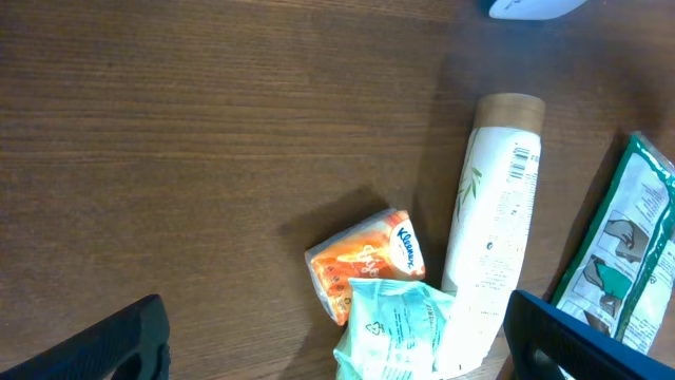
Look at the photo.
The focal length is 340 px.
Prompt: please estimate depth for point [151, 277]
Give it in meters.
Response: 0.21 meters

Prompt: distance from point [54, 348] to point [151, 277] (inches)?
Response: 6 inches

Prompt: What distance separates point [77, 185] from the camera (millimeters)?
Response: 198 millimeters

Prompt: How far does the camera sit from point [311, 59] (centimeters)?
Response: 24 centimeters

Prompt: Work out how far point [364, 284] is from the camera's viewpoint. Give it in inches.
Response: 9 inches

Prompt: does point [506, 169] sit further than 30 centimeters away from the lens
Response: No

